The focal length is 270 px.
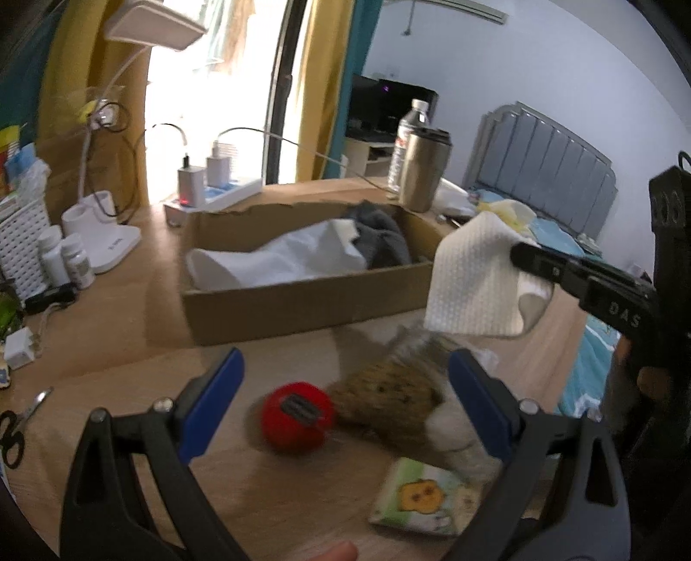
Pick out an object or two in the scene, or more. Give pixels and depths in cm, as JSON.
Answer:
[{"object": "white cloth", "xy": [281, 263], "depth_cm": 26.3}, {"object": "small picture card", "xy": [428, 496], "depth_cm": 11.1}, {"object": "red soft ball", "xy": [298, 417], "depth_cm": 14.5}, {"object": "brown plush toy", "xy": [389, 397], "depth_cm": 16.3}, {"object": "box", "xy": [302, 302], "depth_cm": 19.8}, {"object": "bed", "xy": [562, 233], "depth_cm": 153.6}]

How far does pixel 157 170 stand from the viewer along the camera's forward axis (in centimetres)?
144.0

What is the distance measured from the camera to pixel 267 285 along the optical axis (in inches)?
6.69

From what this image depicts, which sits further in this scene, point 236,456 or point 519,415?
point 236,456

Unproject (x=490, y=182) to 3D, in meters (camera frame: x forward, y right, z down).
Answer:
(1.880, 1.238, -0.817)

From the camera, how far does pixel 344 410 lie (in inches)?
6.29

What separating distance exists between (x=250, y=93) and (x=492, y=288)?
1.49 metres

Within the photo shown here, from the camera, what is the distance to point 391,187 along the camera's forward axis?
597 mm

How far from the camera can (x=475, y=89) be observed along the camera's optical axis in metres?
1.53

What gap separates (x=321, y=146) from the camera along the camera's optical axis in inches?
41.71

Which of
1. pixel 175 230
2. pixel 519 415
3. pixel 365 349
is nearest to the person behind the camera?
pixel 519 415

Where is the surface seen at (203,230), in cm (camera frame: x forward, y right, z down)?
(24.6, -14.6, -5.0)

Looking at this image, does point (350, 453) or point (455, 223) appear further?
point (455, 223)

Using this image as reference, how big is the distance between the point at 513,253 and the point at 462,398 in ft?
0.39

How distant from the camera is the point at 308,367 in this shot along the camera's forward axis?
0.20 meters

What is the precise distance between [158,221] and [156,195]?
1.76 m

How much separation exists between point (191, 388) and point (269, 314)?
11.7 centimetres

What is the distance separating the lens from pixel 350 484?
0.441ft
